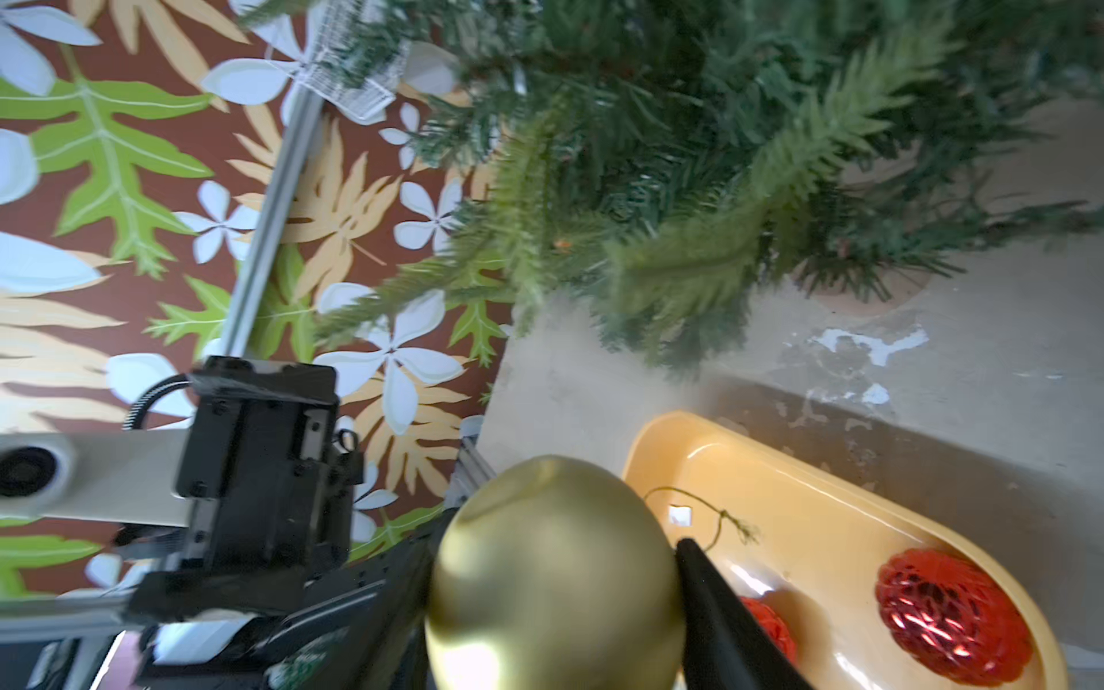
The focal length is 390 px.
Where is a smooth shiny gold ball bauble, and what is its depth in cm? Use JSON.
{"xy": [554, 587], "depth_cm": 7.2}
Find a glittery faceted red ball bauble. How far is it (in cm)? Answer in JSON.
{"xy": [952, 619], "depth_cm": 18.4}
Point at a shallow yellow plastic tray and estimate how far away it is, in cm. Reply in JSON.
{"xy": [834, 530], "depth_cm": 26.8}
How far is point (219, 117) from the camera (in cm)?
52.1
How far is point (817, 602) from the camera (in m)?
0.267
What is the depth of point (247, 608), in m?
0.169
